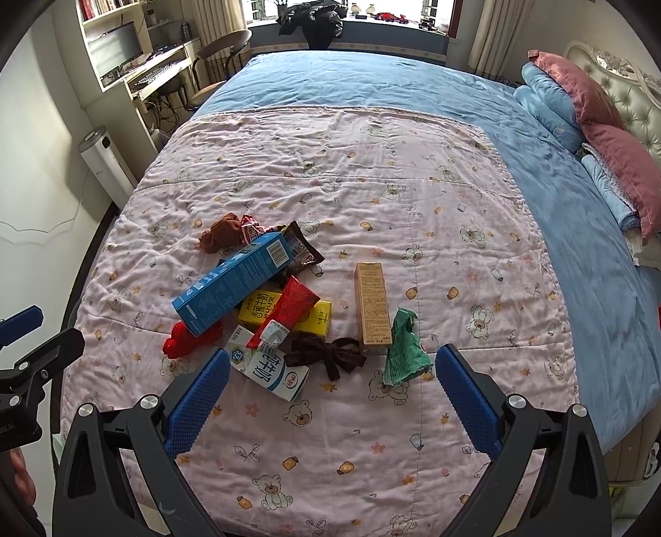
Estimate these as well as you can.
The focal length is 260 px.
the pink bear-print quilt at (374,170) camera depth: 0.53 m
